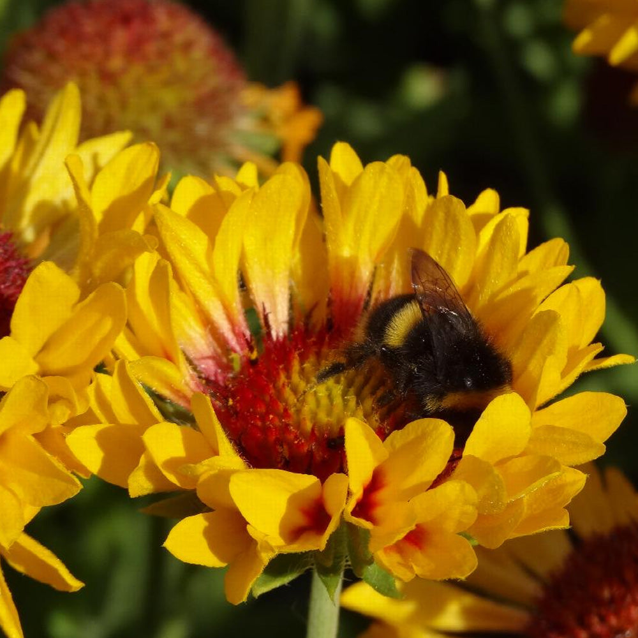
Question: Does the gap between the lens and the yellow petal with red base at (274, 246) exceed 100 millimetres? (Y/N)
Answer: Y

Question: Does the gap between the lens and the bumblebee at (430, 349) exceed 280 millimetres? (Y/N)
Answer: N

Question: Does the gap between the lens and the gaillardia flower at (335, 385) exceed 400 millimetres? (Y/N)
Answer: N

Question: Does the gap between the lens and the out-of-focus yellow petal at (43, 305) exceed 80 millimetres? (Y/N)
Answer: Y

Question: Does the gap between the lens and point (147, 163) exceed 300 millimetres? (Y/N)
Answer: N

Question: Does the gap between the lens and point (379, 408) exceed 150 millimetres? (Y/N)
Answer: Y

